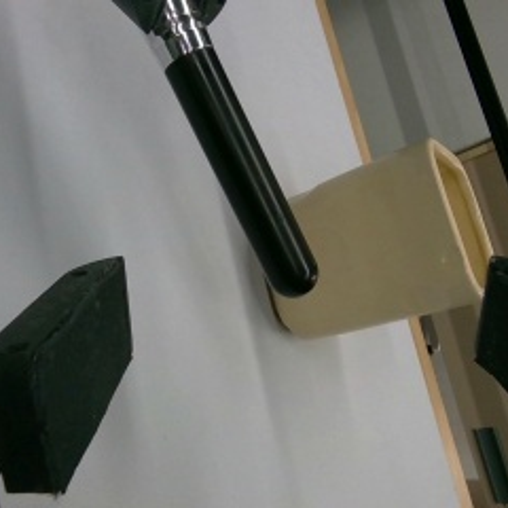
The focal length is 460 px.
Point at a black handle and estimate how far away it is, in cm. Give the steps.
Pixel: (195, 75)
Edge pixels: (187, 56), (301, 292)
Apparent span = sqrt((301 - 187)^2 + (292 - 56)^2) = 262 px
Real span ≈ 7.7 cm
Depth = focal length * real span / apparent span = 460 * 7.7 / 262 = 13.5 cm
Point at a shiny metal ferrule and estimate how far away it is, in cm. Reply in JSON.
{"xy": [180, 26], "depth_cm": 13.1}
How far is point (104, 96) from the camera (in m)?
0.21
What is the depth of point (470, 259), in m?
0.27
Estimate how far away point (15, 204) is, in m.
0.16
